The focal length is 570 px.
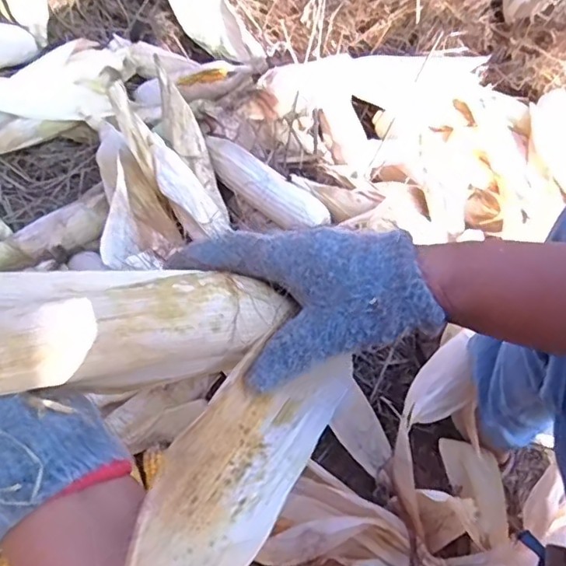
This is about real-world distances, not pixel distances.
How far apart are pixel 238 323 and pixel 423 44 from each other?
2.735 feet

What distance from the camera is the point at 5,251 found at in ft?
2.506

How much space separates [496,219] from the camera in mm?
895

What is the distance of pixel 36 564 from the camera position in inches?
9.01

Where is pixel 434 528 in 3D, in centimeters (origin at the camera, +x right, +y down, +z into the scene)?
(17.8, 28.7, 66.7)

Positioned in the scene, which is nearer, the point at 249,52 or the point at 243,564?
the point at 243,564

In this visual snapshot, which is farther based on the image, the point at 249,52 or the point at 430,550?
the point at 249,52

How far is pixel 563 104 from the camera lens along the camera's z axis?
973 mm

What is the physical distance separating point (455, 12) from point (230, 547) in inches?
38.38

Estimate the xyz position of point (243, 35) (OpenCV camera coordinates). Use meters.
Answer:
(-0.065, -0.409, 0.942)

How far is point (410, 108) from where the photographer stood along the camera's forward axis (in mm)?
918

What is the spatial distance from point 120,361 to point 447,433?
58.3 cm

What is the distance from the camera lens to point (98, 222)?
802 mm

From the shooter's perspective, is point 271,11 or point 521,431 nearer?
point 521,431

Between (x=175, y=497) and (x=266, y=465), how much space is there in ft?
0.174

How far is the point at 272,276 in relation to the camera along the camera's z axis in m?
0.345

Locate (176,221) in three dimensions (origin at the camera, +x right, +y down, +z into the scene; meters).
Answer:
(-0.143, -0.082, 0.767)

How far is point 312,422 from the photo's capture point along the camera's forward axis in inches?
12.69

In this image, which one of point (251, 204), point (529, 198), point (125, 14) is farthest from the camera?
point (125, 14)

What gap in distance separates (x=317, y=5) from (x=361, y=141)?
249mm

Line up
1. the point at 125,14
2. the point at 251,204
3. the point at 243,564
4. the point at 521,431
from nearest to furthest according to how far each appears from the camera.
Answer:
1. the point at 243,564
2. the point at 521,431
3. the point at 251,204
4. the point at 125,14

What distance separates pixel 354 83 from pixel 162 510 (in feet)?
2.651

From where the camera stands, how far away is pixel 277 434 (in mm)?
312
